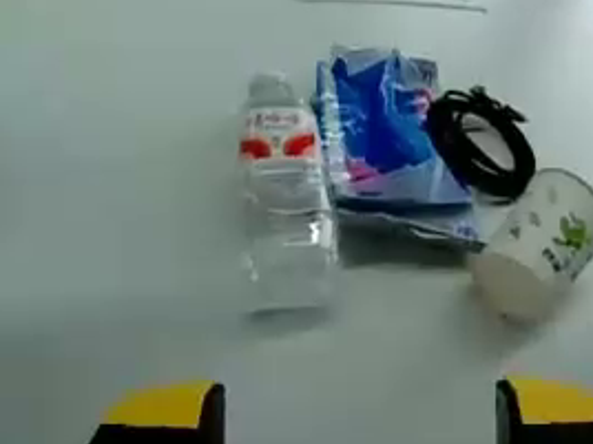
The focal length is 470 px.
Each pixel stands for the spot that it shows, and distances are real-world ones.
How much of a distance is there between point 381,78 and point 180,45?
8.22 inches

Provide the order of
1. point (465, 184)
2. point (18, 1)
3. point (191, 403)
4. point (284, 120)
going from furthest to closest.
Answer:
point (18, 1), point (465, 184), point (284, 120), point (191, 403)

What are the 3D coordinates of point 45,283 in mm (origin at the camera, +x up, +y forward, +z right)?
(-38, 246, -149)

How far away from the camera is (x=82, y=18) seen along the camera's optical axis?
0.444 meters

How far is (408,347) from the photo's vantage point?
9.71 inches

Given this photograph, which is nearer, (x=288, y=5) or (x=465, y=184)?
(x=465, y=184)

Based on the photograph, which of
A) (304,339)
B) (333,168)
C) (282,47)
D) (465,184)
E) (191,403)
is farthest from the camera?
(282,47)

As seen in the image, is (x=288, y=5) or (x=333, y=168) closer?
(x=333, y=168)

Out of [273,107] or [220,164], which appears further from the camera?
[220,164]

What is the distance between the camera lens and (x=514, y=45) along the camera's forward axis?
0.523m

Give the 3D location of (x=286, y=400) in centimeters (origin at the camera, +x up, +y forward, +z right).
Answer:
(-9.0, 22.2, -0.7)

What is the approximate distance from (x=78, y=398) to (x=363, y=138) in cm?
24.3

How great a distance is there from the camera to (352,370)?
9.32 inches

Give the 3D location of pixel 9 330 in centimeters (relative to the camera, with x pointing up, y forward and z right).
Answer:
(-6.3, 22.3, -16.3)

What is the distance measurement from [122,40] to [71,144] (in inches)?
6.15

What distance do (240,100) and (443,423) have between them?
28.3 centimetres

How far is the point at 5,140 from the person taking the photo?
0.315 metres

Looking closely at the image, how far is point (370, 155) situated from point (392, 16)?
303mm

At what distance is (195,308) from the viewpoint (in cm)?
25.1

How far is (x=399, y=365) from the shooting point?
240 mm

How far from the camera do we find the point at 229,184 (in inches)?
12.31

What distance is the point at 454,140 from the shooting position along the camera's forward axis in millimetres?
338

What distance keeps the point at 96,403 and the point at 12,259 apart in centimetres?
10.9
